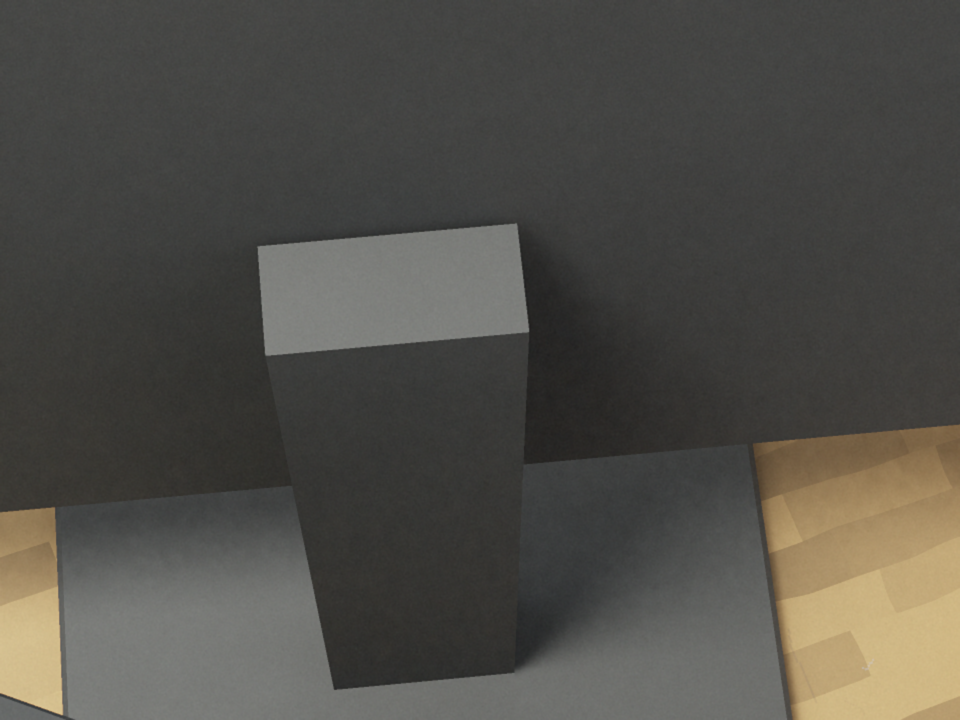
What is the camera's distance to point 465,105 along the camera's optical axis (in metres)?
0.503

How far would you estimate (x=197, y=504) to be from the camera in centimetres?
81.4

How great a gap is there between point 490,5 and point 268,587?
367 mm

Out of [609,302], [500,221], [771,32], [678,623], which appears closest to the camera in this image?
[771,32]

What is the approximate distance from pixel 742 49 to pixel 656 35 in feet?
0.062

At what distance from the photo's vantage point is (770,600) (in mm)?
802

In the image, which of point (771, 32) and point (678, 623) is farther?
point (678, 623)

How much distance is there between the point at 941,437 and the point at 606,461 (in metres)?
0.109

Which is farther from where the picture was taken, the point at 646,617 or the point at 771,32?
the point at 646,617

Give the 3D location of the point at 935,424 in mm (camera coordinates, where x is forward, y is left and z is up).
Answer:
(700, -122, -17)

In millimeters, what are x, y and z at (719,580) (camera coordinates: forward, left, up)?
(804, -74, -68)

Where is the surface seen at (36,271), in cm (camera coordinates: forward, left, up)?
(55.5, 9.4, 1.9)

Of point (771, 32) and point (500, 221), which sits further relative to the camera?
point (500, 221)

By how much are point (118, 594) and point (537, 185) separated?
31.0 cm

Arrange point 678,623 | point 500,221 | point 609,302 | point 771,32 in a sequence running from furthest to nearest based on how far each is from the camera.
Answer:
1. point 678,623
2. point 609,302
3. point 500,221
4. point 771,32

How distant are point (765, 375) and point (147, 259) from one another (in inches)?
6.90

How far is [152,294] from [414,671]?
0.241 m

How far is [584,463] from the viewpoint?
0.819 m

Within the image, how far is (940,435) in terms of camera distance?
833 mm

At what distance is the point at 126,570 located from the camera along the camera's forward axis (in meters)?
0.806

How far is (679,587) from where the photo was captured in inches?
31.63

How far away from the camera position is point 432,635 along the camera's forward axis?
2.449ft

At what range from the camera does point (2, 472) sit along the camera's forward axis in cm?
66.5
